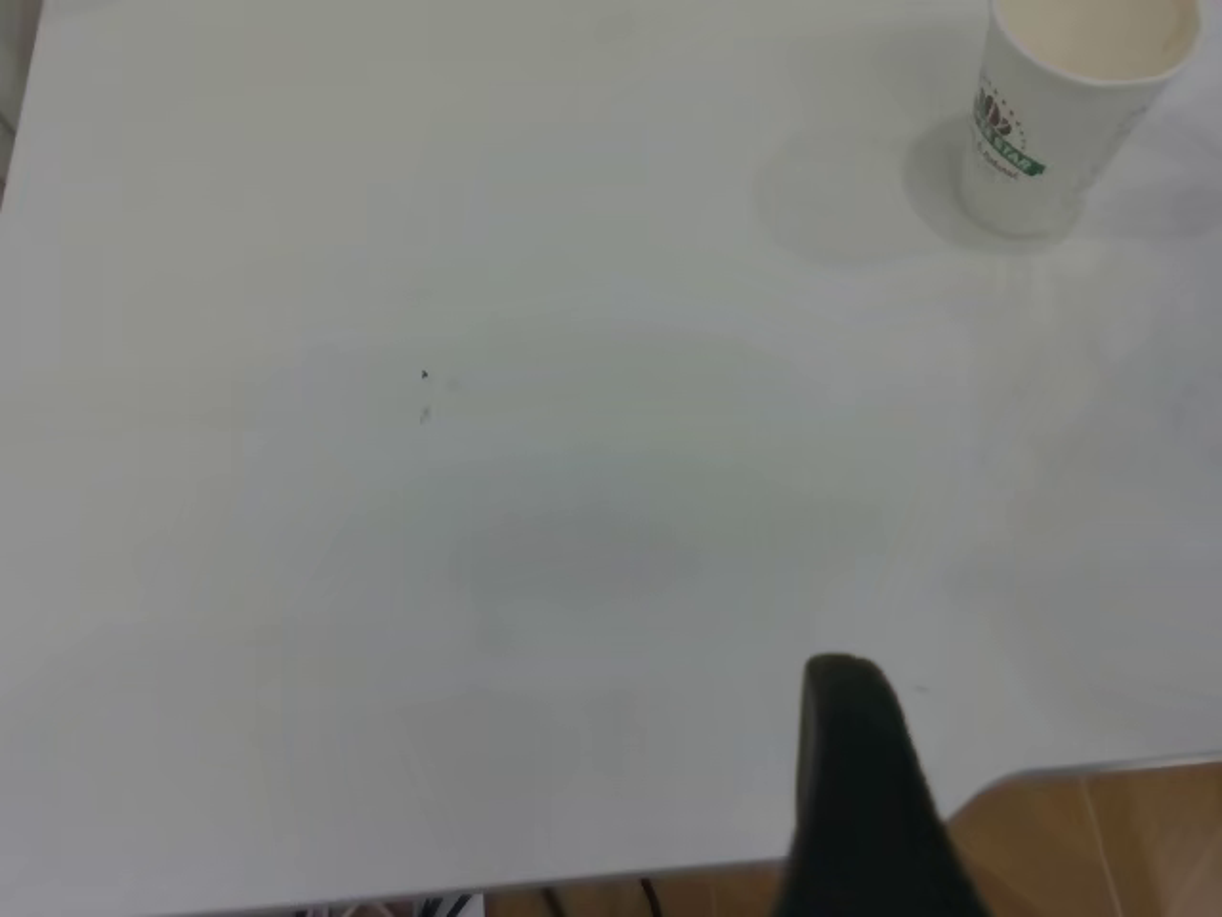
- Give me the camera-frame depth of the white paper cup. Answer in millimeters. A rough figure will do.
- Around 471 mm.
